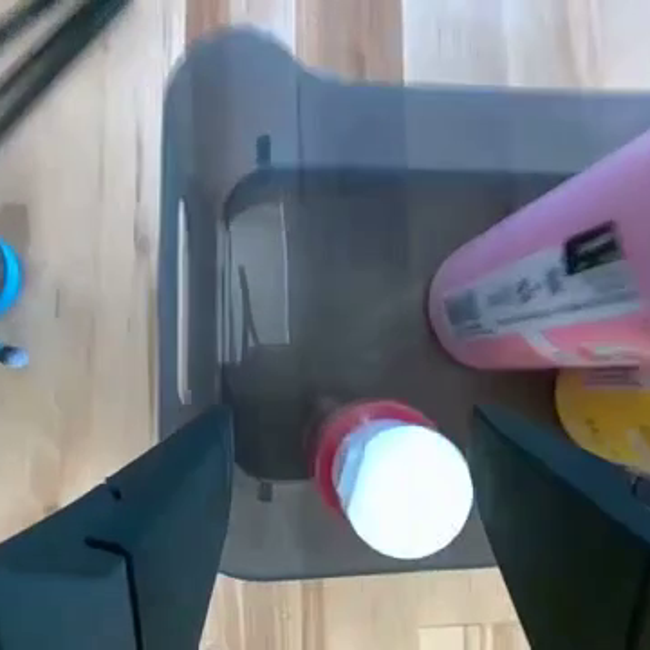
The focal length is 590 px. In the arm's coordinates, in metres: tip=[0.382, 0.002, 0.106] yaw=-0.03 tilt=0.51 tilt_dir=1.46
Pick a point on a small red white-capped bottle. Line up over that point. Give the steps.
Small red white-capped bottle: pixel (392, 479)
Going straight down, the gripper lands at: (345, 420)
Gap right in the picture ≈ 0.008 m
Gap up in the picture ≈ -0.011 m
Picture right, in the arm's axes = (cos(yaw), sin(yaw)) = (cos(-0.03), sin(-0.03)) = (1.000, -0.030)
Picture up, in the arm's axes = (-sin(yaw), cos(yaw)) = (0.030, 1.000)
Move = gap right * picture right + gap up * picture up = 0.008 * (1.000, -0.030) + (-0.011) * (0.030, 1.000) = (0.008, -0.011) m
Goal = tip + move = (0.382, 0.002) + (0.008, -0.011) = (0.390, -0.009) m
Distance to move = sqrt(0.008^2 + (-0.011)^2) = 0.014 m
Lined up to begin with (within 0.02 m)? 0.014 < 0.02, so yes
